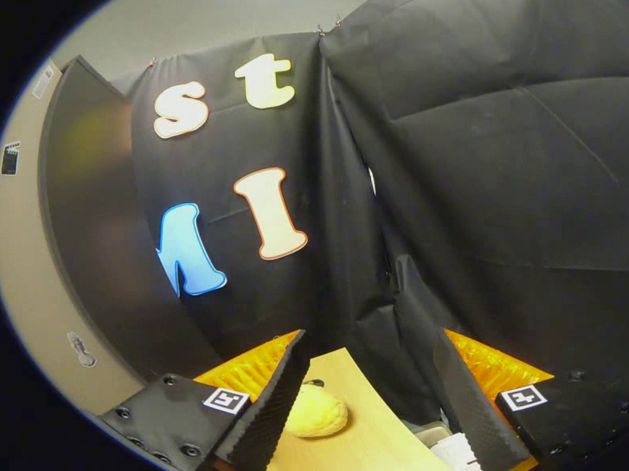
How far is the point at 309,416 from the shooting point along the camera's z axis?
16.43 inches

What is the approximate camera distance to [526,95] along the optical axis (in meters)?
0.258

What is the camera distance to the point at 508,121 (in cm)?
31.1

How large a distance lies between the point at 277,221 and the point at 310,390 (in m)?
0.555

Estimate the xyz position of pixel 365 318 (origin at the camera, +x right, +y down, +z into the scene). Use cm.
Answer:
(17.0, 34.1, 86.4)

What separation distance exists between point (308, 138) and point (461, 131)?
0.527 metres

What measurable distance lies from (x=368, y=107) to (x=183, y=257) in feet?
2.340

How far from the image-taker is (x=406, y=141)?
0.539 metres

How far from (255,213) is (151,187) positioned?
35.8 centimetres

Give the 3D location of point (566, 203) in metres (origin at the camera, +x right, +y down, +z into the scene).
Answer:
(0.403, -0.057, 0.263)

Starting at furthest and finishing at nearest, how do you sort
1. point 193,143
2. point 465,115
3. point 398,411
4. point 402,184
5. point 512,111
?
point 398,411, point 193,143, point 402,184, point 465,115, point 512,111

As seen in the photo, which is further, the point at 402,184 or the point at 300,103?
the point at 300,103

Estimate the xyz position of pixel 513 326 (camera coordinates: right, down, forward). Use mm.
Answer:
(430, 246, 414)

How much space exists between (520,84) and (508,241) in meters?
0.344

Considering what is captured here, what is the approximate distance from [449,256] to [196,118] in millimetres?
880

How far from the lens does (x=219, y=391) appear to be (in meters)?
0.078

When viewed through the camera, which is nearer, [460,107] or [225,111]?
[460,107]

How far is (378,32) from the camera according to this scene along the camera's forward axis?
485 mm

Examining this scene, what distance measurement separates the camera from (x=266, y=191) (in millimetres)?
790

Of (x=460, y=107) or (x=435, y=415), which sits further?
(x=435, y=415)

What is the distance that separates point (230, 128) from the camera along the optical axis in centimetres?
74.2

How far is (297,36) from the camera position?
0.759 metres

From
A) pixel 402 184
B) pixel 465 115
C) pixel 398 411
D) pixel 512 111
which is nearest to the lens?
pixel 512 111
